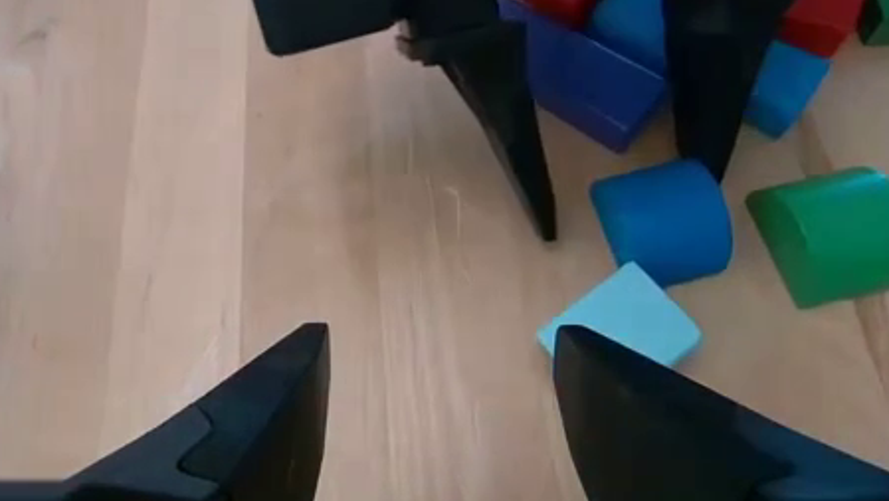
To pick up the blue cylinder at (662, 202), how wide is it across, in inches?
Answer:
1.3
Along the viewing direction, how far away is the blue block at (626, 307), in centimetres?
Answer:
18.1
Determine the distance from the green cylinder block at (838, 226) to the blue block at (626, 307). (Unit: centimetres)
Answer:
6.4
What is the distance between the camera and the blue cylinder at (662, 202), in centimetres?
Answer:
18.9
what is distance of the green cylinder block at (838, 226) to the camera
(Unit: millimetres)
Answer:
179
